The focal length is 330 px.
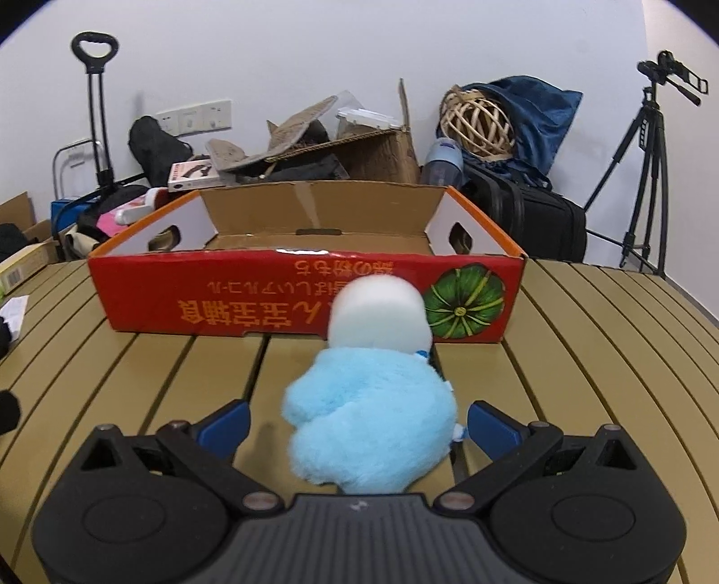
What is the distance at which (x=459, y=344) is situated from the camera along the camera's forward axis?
0.780ft

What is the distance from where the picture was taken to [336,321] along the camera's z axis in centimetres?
19.1

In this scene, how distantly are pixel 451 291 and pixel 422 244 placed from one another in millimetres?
206

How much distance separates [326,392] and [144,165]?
94.3cm

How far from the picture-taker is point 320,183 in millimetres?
389

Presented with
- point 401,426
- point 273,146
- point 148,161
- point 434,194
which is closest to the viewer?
point 401,426

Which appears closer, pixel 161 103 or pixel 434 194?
pixel 434 194

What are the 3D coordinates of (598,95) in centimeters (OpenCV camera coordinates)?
(78.3, -75.8, 68.9)

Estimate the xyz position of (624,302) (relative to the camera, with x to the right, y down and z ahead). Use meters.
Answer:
(0.318, -0.027, 0.311)

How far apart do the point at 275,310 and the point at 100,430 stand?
157 millimetres

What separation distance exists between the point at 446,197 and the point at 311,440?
33.8 centimetres

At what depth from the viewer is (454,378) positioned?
20.9 cm

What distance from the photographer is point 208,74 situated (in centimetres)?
68.7

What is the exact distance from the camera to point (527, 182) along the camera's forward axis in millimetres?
660

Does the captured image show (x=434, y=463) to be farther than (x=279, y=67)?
No

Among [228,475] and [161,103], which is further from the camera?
[161,103]

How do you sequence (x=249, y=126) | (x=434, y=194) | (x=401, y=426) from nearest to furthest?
(x=401, y=426) < (x=434, y=194) < (x=249, y=126)

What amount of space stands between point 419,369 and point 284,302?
103mm

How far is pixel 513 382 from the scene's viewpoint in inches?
8.06

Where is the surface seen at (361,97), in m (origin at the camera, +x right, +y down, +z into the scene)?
(0.001, -0.621, 0.759)

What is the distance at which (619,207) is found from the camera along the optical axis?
910 mm

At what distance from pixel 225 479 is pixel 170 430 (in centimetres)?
3.1

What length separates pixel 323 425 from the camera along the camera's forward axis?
140mm
